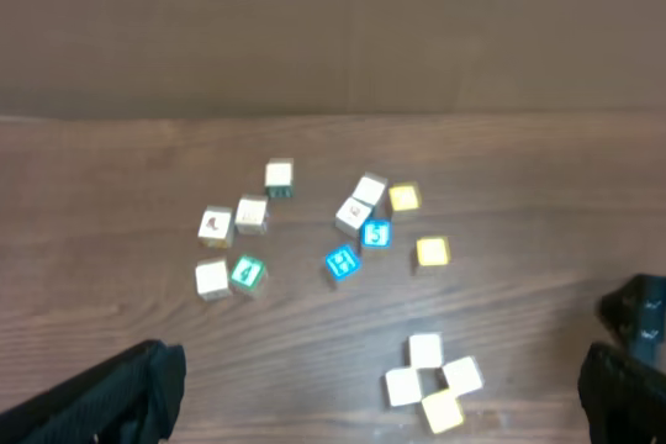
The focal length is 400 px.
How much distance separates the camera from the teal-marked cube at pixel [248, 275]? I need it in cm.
41.6
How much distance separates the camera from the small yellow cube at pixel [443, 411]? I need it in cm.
37.1
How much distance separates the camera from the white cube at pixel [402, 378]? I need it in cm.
38.2
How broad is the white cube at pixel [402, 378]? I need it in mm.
32
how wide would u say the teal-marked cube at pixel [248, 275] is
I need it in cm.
3.5
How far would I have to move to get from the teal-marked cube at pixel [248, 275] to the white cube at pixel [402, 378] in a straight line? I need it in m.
0.186
